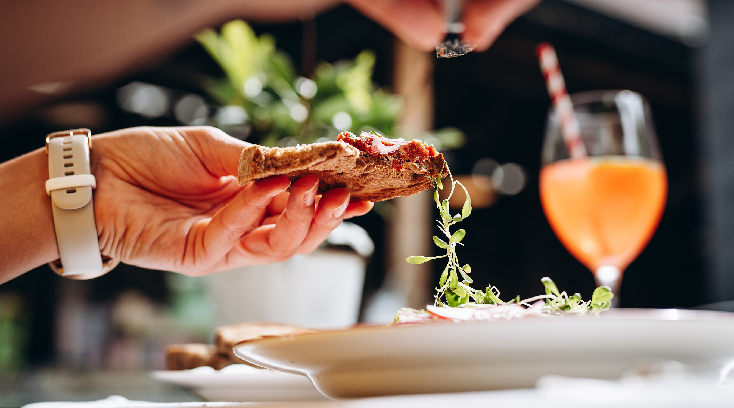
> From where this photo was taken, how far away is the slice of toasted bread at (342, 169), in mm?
310 millimeters or so.
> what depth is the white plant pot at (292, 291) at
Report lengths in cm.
The camera is 53.4 centimeters from the white plant pot at (292, 291).
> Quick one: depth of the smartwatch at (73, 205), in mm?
It's roughly 360 millimeters from the lens.
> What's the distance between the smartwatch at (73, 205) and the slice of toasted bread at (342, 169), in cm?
About 16.2 centimeters.
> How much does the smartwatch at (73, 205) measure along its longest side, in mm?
It's about 85 millimeters long.
